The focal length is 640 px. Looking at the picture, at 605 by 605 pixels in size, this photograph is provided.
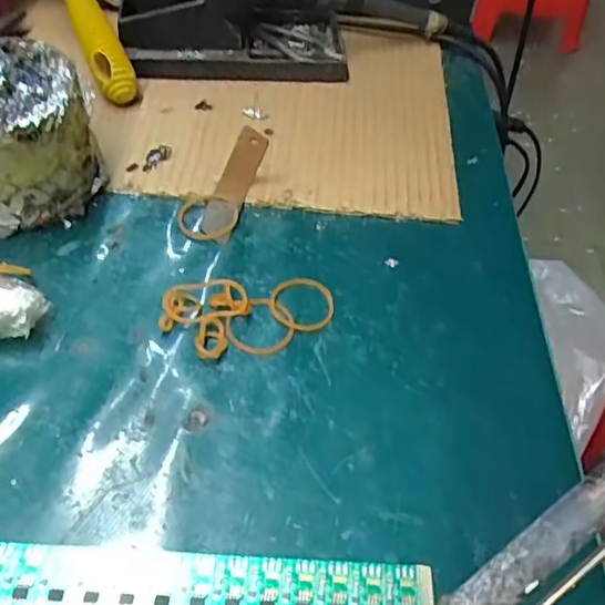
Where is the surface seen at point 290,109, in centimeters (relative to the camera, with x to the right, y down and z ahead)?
(-0.7, -12.2, 40.3)

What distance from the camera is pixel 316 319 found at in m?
0.305

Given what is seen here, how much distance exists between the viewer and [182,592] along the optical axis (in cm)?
22.2

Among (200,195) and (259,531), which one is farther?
(200,195)

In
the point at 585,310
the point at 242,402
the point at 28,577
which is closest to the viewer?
the point at 28,577

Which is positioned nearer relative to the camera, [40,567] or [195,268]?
[40,567]

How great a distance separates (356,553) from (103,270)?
0.591 feet

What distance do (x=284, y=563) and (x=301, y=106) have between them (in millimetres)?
279

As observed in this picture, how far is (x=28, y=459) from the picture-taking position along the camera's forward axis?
0.253m

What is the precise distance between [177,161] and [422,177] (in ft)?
0.461

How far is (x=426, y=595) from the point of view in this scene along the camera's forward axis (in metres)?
0.225

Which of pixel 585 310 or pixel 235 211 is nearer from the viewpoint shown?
pixel 235 211

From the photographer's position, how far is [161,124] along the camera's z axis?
384 millimetres

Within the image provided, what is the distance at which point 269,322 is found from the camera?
301 mm

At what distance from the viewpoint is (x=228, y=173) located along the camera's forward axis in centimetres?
36.3

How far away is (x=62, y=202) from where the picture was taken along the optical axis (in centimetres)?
33.2

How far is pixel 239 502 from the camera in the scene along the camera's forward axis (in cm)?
24.6

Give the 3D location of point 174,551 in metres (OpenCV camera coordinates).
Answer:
(-0.046, 0.090, 0.232)

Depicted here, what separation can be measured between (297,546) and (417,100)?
0.960ft

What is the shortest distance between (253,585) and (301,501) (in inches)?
1.44

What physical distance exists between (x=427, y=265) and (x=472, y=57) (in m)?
0.214

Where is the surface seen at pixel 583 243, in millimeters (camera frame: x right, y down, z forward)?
(630, -133, 1436)

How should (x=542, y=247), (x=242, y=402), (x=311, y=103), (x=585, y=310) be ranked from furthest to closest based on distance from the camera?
(x=542, y=247) > (x=585, y=310) > (x=311, y=103) > (x=242, y=402)
